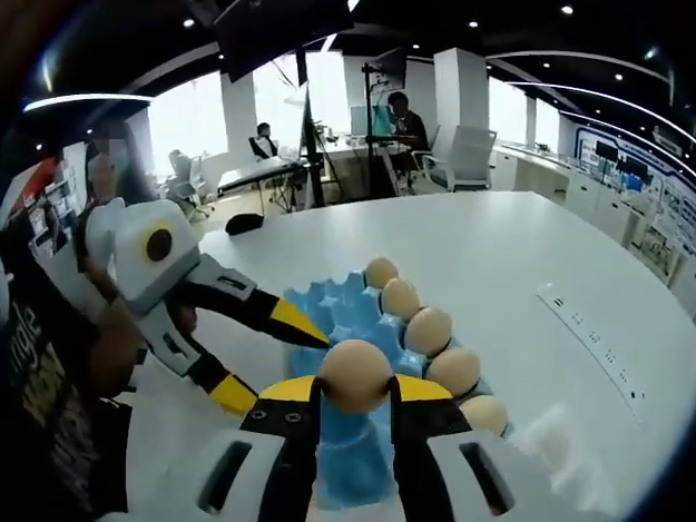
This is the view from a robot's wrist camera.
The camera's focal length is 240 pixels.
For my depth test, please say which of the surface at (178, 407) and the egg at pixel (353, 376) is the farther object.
The surface at (178, 407).
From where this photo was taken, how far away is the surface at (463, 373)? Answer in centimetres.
14.4 centimetres.
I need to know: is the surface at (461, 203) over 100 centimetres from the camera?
No.
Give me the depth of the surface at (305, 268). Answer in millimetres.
370 millimetres.
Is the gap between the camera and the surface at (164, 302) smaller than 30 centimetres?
Yes.
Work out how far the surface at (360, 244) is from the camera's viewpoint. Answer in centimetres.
42.1 centimetres.
